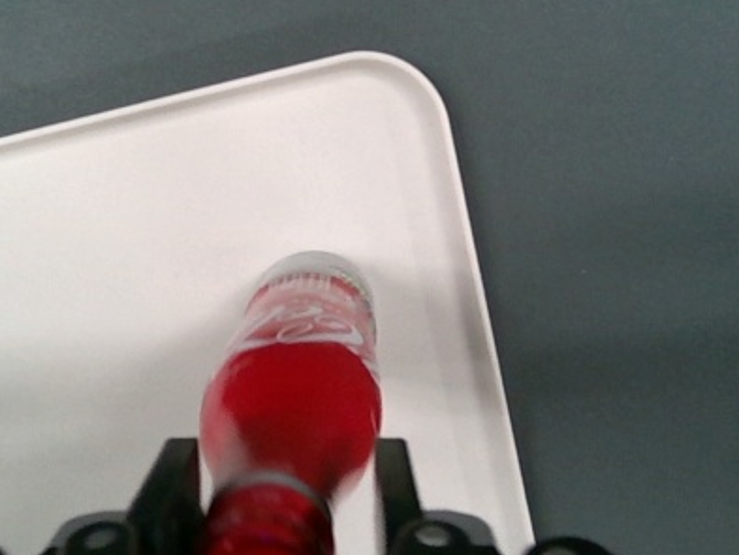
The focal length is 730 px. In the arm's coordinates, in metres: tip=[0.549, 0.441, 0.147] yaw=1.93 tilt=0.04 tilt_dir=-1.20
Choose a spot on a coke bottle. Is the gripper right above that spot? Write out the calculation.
Coke bottle: pixel (286, 426)
Going straight down, the gripper lands at: (277, 477)
Error right in the picture ≈ 0.002 m
Error up in the picture ≈ 0.008 m
Picture right, in the arm's axes = (cos(yaw), sin(yaw)) = (cos(1.93), sin(1.93)) = (-0.352, 0.936)
Picture up, in the arm's axes = (-sin(yaw), cos(yaw)) = (-0.936, -0.352)
Move = error right × picture right + error up × picture up = 0.002 × (-0.352, 0.936) + 0.008 × (-0.936, -0.352) = (-0.008, -0.001) m
Target = tip + move = (0.549, 0.441) + (-0.008, -0.001) = (0.541, 0.440) m
Distance to move = √((-0.008)² + (-0.001)²) = 0.008 m
Lined up (within 0.02 m)? 0.008 < 0.02, so yes
